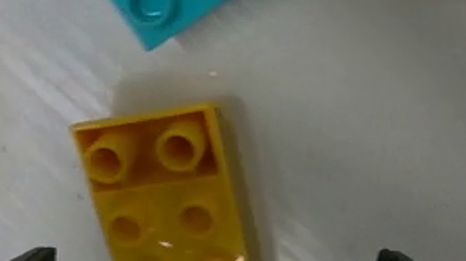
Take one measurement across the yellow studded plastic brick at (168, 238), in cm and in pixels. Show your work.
Real size ≈ 3.1 cm
Opposite edges: (111, 254), (241, 219)
Size in the image = √((241 − 111)² + (254 − 219)²) = 135 px
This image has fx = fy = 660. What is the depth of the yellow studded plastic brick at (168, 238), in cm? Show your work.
Depth = focal length × real size / size in the image = 660 × 3.1 / 135 = 15.2 cm
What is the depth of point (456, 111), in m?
0.147
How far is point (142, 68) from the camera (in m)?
0.152
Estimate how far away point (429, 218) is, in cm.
15.8
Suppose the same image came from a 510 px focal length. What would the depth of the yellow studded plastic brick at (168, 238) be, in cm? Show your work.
Depth = focal length × real size / size in the image = 510 × 3.1 / 135 = 11.7 cm
